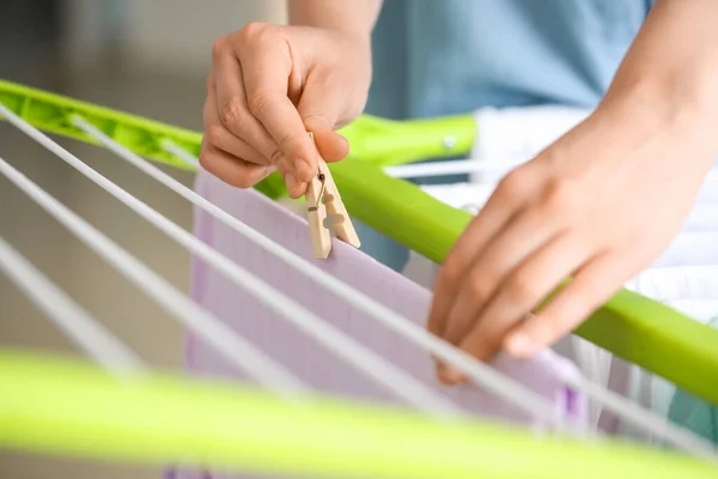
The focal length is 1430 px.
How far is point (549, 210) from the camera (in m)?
0.624
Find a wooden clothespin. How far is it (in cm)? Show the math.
Location: (327, 213)
Edge pixels: (311, 133), (328, 255)
Size in the image = √((328 - 311)² + (255 - 133)²) = 123 px
True size ≈ 6.6 cm
Depth = focal length · true size / size in the image = 1430 · 6.6 / 123 = 76.7 cm
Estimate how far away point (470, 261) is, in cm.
63.4
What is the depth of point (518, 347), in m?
0.604
